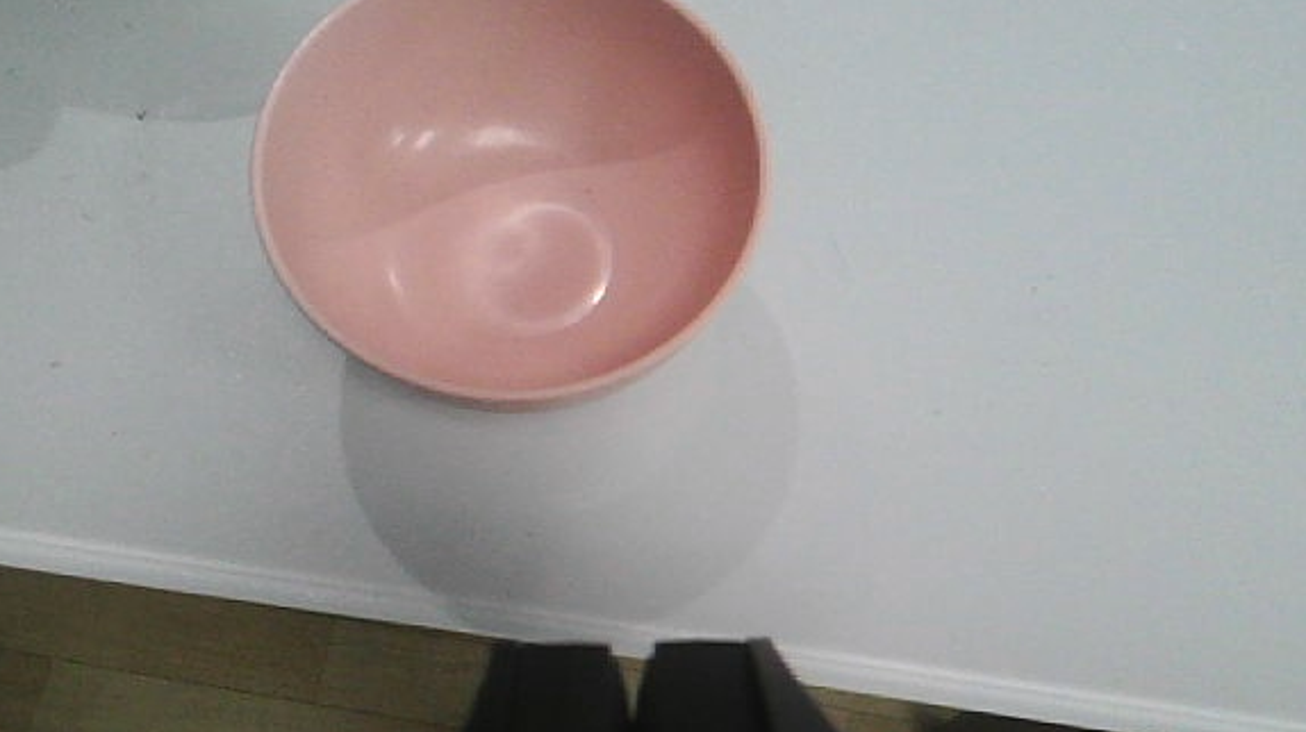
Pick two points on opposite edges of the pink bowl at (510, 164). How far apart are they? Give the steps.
Physical size ≈ 13.4 cm
Edges: (253, 177), (763, 177)
Apparent size = 763 − 253 = 510 px
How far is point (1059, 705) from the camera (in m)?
0.31
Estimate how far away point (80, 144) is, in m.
0.36
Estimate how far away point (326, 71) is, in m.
0.32
